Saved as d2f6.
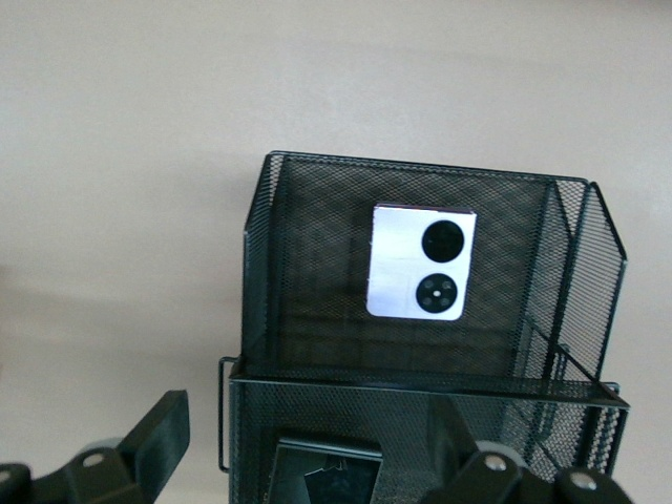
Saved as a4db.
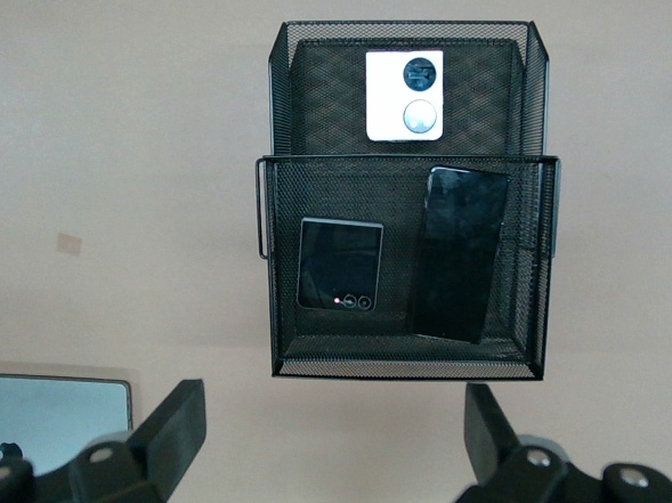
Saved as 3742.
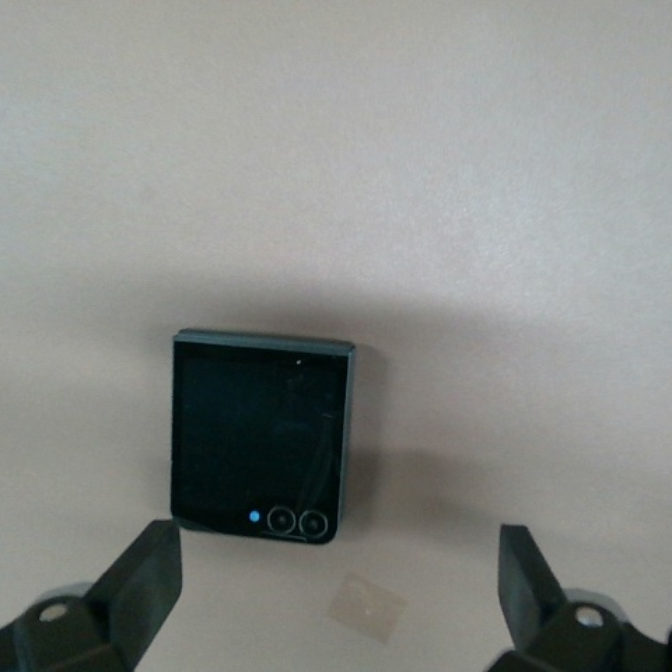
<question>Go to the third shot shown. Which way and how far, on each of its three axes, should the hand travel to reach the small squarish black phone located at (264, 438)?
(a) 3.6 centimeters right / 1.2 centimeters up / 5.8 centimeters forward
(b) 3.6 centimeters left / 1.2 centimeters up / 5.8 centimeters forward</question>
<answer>b</answer>
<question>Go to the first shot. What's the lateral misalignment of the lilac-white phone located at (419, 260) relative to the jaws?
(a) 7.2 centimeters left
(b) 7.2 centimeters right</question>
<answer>b</answer>
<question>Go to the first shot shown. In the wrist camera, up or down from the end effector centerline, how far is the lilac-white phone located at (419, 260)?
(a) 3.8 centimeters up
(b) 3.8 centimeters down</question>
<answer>a</answer>
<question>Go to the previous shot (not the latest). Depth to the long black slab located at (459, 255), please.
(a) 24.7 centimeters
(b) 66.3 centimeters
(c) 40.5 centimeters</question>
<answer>c</answer>
